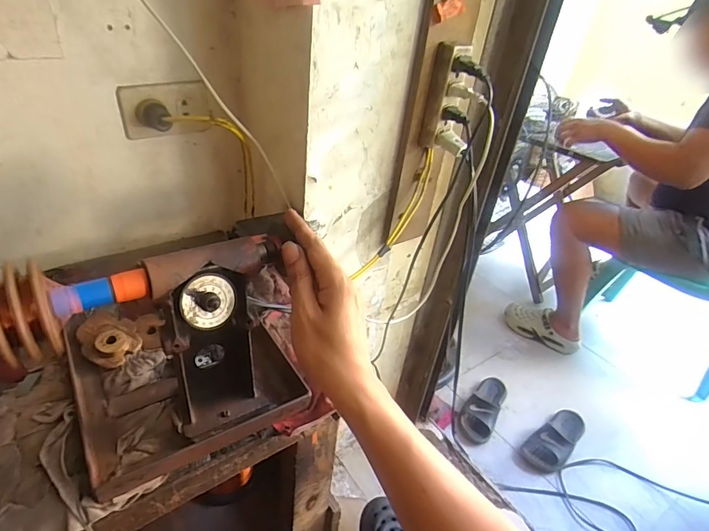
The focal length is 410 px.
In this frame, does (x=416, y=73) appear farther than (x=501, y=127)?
No

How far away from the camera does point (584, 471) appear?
124.1 cm

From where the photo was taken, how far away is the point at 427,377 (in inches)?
39.38

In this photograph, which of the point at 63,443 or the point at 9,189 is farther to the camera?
the point at 9,189

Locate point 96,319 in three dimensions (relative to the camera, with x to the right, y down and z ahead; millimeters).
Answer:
(-307, 65, 472)

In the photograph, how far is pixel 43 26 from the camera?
1.462 ft

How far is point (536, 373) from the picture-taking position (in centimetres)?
169.0

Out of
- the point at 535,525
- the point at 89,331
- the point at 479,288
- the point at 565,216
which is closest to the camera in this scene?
the point at 89,331

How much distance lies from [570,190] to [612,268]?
1.826 ft

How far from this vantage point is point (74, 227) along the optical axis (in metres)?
0.579

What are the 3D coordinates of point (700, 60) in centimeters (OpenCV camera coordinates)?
(116.4, -69.2, 148.9)

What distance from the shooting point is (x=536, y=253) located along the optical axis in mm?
2638

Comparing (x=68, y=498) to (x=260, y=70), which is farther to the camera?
(x=260, y=70)

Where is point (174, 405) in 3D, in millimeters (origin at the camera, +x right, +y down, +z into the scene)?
(-182, 141, 406)

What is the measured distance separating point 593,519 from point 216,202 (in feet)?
4.081

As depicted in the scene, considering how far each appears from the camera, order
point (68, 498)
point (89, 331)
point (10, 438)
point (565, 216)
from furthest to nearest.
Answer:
point (565, 216)
point (89, 331)
point (10, 438)
point (68, 498)

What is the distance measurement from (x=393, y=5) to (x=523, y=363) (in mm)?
1498

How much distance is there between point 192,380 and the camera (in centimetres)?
41.9

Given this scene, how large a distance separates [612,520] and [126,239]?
136.1cm

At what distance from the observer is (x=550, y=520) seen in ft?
3.657

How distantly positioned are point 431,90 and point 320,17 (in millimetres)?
190

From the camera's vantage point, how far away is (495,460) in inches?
49.52

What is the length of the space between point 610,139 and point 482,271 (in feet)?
3.215
